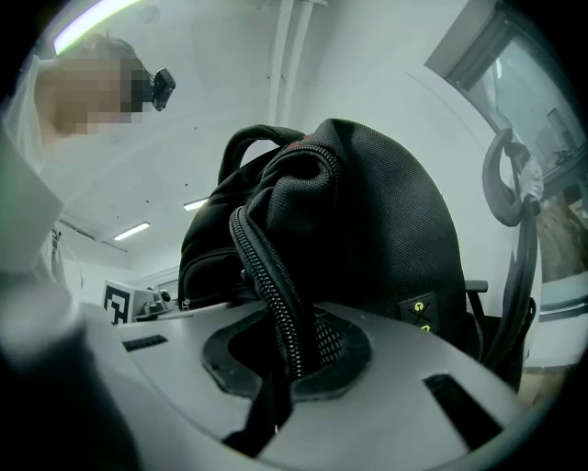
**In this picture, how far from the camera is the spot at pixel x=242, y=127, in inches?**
71.7 inches.

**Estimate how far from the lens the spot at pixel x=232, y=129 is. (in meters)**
1.783 meters.

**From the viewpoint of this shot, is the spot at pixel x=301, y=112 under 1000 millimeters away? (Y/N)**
N.

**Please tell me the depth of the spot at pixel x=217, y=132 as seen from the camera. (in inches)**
67.3 inches.

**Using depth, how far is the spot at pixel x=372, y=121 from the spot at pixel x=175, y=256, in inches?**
184.9 inches.

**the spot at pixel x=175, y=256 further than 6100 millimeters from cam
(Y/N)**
N.

